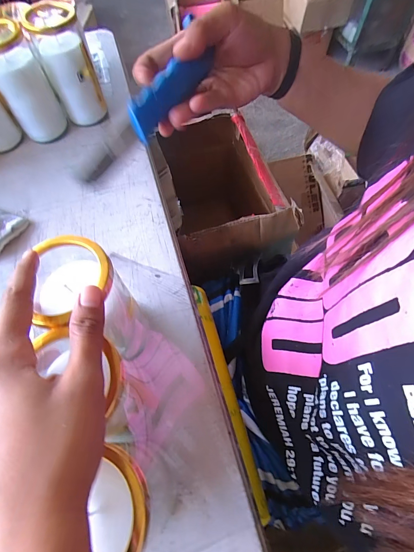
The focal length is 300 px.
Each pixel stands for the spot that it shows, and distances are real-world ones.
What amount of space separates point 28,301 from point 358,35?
6.860ft

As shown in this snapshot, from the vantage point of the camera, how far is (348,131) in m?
0.371

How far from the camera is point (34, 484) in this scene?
0.115 meters

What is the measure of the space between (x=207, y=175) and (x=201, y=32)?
658 mm

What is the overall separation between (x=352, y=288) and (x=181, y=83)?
8.48 inches

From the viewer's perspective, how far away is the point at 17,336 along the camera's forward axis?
0.519 ft

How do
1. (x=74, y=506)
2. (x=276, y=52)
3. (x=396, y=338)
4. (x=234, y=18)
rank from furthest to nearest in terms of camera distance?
(x=276, y=52) > (x=234, y=18) > (x=396, y=338) > (x=74, y=506)

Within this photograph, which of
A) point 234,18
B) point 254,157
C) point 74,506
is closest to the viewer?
point 74,506

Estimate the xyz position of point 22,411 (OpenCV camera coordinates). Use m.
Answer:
(-0.082, 0.060, 0.130)

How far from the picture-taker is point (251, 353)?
14.77 inches

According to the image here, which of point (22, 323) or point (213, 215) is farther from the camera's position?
point (213, 215)

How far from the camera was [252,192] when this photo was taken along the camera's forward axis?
3.247 feet

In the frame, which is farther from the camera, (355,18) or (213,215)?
(355,18)

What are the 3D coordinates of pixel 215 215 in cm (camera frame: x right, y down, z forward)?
(2.8, -21.0, 103.2)

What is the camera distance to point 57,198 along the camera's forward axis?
423 mm

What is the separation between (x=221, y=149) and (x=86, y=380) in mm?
774

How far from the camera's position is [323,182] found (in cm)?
107.5

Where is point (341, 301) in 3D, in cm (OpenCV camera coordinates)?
(10.8, 2.0, 24.3)

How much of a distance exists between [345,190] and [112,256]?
3.067 ft

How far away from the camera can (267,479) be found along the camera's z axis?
14.48 inches

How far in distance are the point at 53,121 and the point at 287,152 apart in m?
1.257

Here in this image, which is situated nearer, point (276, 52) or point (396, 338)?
point (396, 338)

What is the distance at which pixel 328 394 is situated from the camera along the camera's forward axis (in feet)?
0.803
